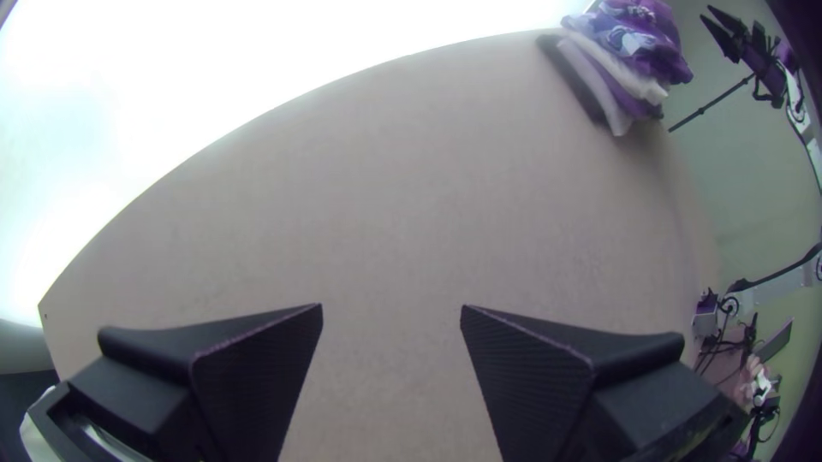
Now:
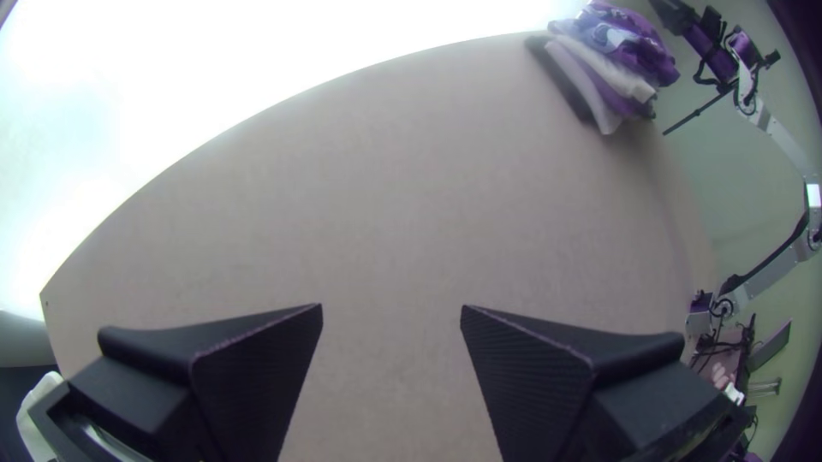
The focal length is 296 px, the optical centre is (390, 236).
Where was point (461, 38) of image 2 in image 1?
[472, 36]
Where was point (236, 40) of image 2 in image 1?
[238, 37]
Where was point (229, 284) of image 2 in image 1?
[235, 294]
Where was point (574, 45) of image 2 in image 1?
[587, 44]
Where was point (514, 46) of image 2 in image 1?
[525, 45]
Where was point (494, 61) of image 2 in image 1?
[505, 59]
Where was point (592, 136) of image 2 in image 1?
[603, 137]
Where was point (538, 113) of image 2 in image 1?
[550, 114]
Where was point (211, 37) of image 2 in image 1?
[212, 34]
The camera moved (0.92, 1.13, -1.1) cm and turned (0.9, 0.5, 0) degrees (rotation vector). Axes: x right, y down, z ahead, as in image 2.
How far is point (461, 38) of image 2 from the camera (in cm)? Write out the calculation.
In image 1: (472, 36)
Lens distortion: too large to triangulate
Depth by eye ≈ 38.0 cm
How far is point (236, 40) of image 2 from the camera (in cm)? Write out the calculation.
In image 1: (238, 37)
Lens distortion: too large to triangulate
Depth by eye ≈ 28.2 cm
